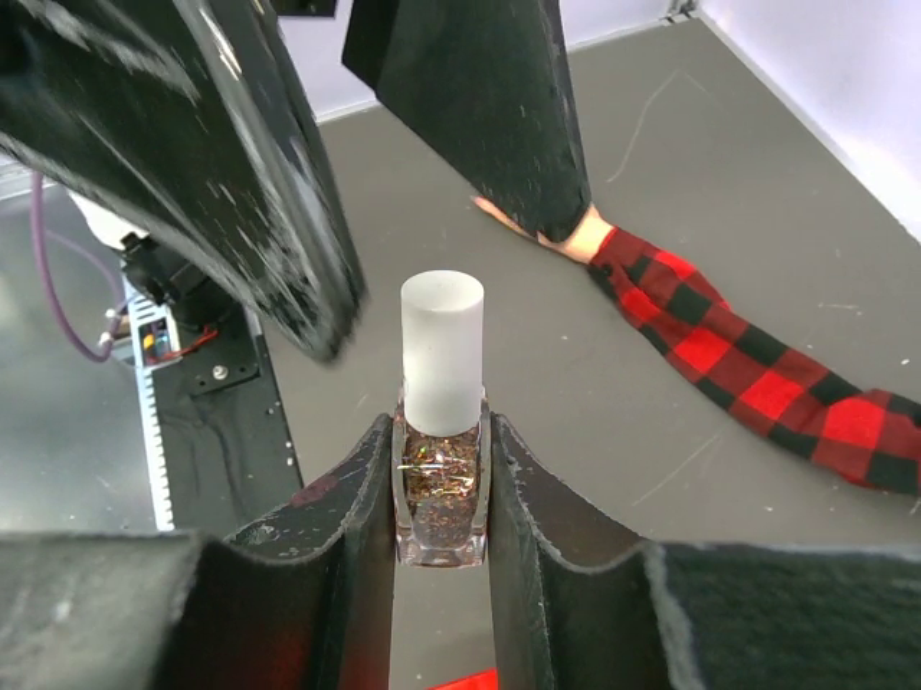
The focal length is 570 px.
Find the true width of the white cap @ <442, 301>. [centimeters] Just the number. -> 1.4
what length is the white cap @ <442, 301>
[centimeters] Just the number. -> 3.2
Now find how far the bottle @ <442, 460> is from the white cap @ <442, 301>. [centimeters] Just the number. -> 3.2
